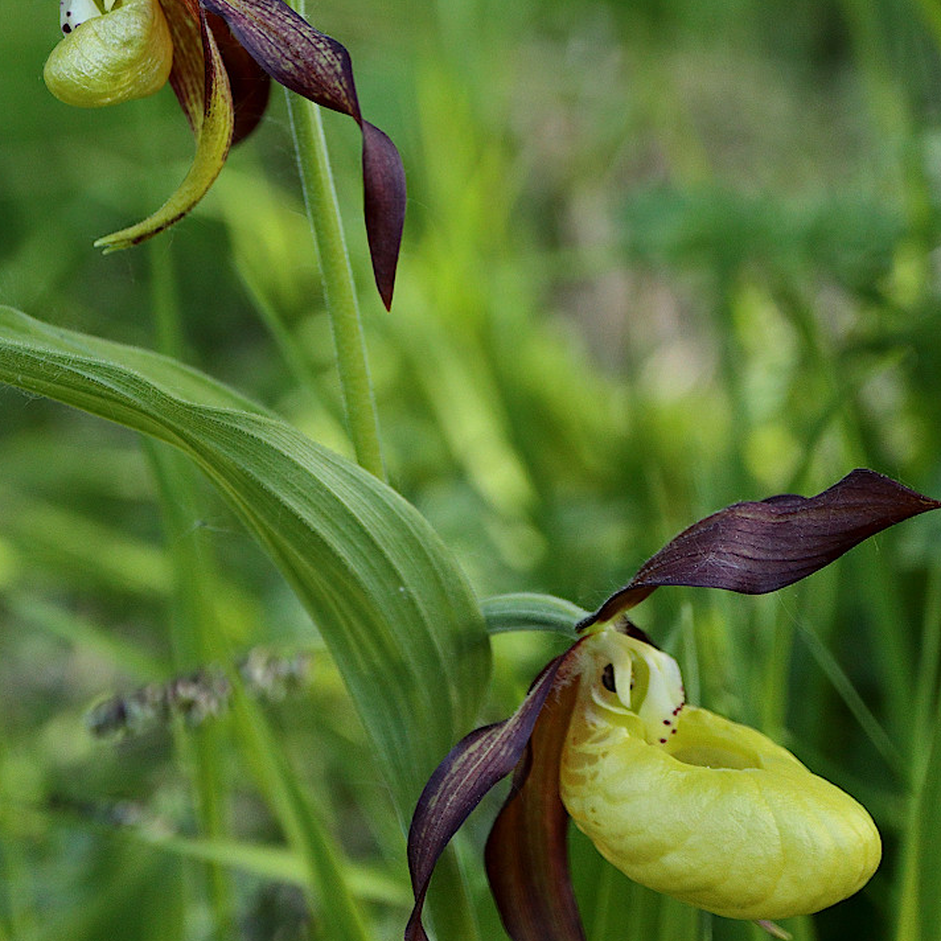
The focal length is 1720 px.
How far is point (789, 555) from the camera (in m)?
0.18
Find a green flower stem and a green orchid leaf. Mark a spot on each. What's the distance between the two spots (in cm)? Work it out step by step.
Green flower stem: pixel (337, 284), depth ≈ 19.1 cm
Green orchid leaf: pixel (276, 502), depth ≈ 18.0 cm
Gap in the image plane ≈ 2.4 cm
Depth gap = 19.1 - 18.0 = 1.1 cm
Distance = sqrt(gap in the image plane^2 + depth gap^2) = sqrt(2.4^2 + 1.1^2) = 2.6 cm
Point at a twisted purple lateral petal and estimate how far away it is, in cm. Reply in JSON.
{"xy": [420, 862], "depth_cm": 17.6}
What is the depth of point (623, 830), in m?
0.18
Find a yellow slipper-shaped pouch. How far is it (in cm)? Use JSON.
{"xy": [705, 797], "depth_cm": 18.1}
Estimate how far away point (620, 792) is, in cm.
18.5
